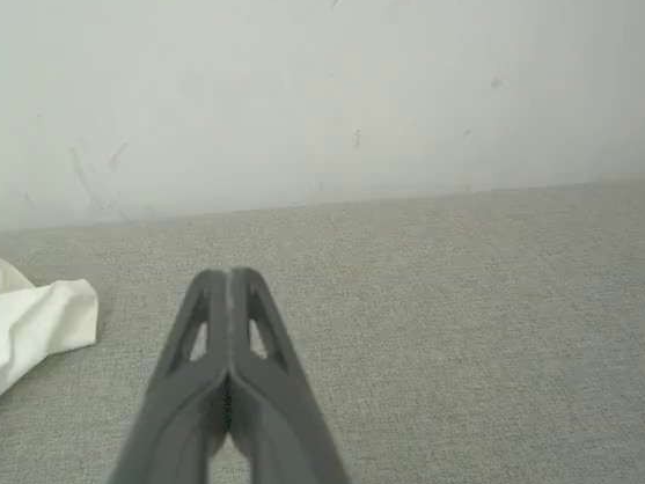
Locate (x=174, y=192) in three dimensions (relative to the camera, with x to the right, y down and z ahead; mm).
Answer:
(-144, -46, 543)

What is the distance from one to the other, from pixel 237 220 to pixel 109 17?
0.648ft

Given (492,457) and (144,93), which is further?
(144,93)

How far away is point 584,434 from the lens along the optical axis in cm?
26.4

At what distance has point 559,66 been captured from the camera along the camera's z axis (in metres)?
0.533

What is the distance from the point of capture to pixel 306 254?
37.6cm

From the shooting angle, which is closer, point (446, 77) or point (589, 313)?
point (589, 313)

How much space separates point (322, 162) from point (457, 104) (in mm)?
134

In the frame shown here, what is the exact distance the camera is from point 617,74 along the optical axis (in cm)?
54.9

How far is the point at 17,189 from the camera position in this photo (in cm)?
50.9

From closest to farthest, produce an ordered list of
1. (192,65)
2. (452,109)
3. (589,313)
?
(589,313) < (192,65) < (452,109)

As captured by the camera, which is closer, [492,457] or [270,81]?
[492,457]

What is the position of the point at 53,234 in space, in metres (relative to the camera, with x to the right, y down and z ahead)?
(-0.196, -0.004, 0.400)

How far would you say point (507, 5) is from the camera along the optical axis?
0.488 m

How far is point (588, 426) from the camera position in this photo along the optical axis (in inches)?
10.53

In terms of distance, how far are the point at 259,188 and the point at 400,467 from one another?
1.165ft

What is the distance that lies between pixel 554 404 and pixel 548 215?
0.179 meters

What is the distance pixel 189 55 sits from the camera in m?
0.465

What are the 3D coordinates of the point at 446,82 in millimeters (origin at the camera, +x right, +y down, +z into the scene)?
(110, -142, 523)

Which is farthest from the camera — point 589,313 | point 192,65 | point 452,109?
point 452,109

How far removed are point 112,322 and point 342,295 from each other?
0.130 metres

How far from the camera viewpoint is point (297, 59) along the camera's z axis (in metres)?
0.485

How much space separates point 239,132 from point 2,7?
0.221 m
